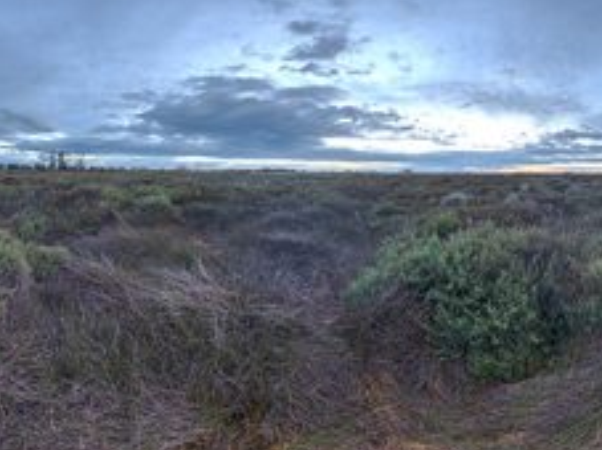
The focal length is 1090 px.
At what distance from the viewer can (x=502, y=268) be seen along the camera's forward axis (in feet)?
28.6

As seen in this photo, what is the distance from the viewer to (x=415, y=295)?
8542 millimetres

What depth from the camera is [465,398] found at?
304 inches

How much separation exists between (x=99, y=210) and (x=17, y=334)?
13.7m

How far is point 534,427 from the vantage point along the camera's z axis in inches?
269

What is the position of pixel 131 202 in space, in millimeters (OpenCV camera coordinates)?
(-3510, -475, 22909)

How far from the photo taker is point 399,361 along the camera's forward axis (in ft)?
26.5

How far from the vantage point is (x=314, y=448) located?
6464 mm

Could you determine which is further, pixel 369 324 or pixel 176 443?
pixel 369 324

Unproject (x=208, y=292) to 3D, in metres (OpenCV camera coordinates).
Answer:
(-0.64, 0.47, 7.68)

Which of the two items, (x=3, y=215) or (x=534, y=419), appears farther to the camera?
(x=3, y=215)

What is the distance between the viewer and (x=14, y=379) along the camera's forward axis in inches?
263

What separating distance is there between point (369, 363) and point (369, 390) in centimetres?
43

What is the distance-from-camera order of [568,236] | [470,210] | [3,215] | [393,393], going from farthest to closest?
[3,215]
[470,210]
[568,236]
[393,393]

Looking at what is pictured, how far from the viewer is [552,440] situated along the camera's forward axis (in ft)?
21.7

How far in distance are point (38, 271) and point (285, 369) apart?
91.0 inches

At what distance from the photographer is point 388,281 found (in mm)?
8673

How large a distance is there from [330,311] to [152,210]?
42.8 ft

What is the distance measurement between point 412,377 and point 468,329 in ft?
1.91

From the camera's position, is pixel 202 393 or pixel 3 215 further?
pixel 3 215

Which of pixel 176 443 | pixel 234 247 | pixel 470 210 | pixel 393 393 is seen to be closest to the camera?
pixel 176 443

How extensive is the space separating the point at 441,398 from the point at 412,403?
0.95 feet

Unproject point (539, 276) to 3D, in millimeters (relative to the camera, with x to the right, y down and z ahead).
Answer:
(1927, 418, 8747)
